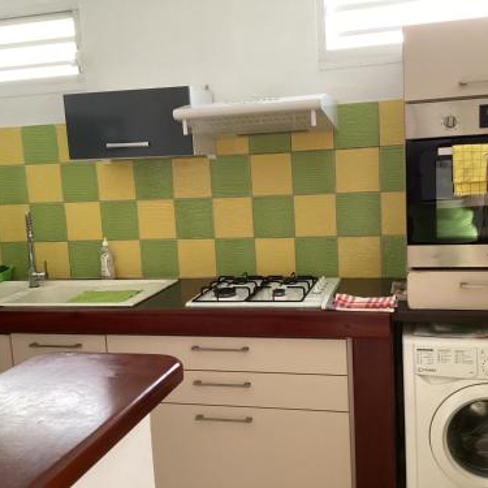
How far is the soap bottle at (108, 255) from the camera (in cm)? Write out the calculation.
Edges: (105, 237), (107, 279)
Physical size ≈ 20.4 cm
Apparent size = √((107 − 105)² + (279 − 237)²) = 42 px
Focal length ≈ 590 px
Depth = focal length × physical size / apparent size = 590 × 20.4 / 42 = 286.6 cm
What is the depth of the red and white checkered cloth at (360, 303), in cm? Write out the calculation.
Edges: (332, 302), (397, 305)
Physical size ≈ 23.5 cm
Apparent size = √((397 − 332)² + (305 − 302)²) = 65 px
Depth = focal length × physical size / apparent size = 590 × 23.5 / 65 = 213.3 cm
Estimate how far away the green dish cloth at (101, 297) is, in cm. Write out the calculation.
Edges: (69, 302), (140, 290)
Physical size ≈ 31.8 cm
Apparent size = √((140 − 69)² + (302 − 290)²) = 72 px
Depth = focal length × physical size / apparent size = 590 × 31.8 / 72 = 260.6 cm
